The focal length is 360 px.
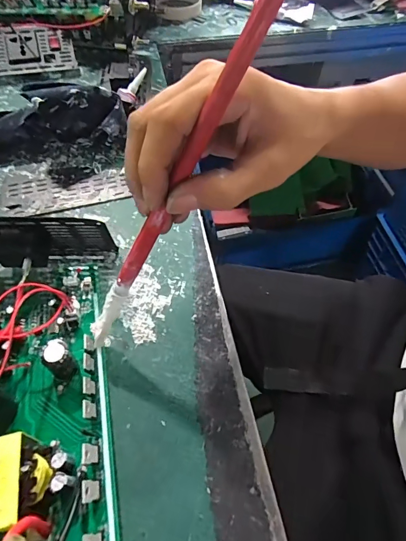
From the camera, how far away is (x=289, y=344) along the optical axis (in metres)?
0.476

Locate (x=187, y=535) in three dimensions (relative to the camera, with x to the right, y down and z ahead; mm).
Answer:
(-9, 152, 237)

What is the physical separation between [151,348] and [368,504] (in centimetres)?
27.7

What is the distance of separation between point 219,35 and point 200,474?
565mm

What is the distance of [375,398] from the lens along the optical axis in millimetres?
395

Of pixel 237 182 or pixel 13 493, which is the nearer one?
pixel 237 182

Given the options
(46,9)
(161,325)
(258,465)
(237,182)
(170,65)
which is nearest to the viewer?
(237,182)

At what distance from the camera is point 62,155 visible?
0.377 m

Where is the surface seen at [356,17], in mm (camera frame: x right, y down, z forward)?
(262, -431, 549)

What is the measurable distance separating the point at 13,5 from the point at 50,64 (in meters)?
0.106

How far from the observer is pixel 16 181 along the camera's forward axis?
0.353 metres

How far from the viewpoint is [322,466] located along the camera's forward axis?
41.0cm

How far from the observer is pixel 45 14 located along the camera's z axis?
0.440 m

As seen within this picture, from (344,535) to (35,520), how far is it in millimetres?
306

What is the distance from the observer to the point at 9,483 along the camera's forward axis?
207 millimetres

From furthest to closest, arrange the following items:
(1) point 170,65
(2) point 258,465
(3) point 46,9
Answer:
(1) point 170,65 → (3) point 46,9 → (2) point 258,465

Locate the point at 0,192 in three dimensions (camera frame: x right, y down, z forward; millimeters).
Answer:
(-201, -80, 348)

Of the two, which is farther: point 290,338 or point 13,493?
point 290,338

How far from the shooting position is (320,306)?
0.489 metres

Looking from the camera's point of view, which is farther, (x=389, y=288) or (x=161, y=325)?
(x=389, y=288)

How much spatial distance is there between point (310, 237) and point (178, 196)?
91.6 centimetres

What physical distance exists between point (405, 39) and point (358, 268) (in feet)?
2.405

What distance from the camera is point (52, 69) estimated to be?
1.442 ft
